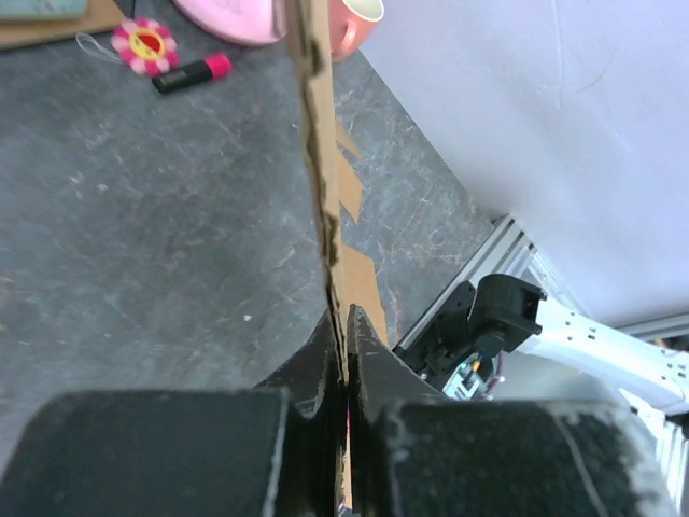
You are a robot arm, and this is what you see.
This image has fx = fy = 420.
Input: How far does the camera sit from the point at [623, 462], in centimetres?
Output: 3.1 cm
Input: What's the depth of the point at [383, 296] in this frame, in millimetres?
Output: 575 mm
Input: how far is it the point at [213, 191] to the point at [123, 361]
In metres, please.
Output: 0.212 m
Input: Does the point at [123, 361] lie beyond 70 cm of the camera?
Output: No
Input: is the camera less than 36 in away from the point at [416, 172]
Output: Yes
